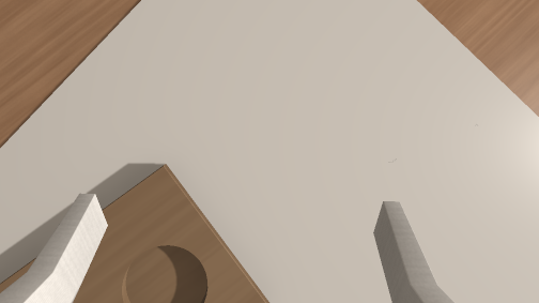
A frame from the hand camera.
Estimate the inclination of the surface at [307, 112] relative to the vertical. about 90°
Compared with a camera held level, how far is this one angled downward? about 80°
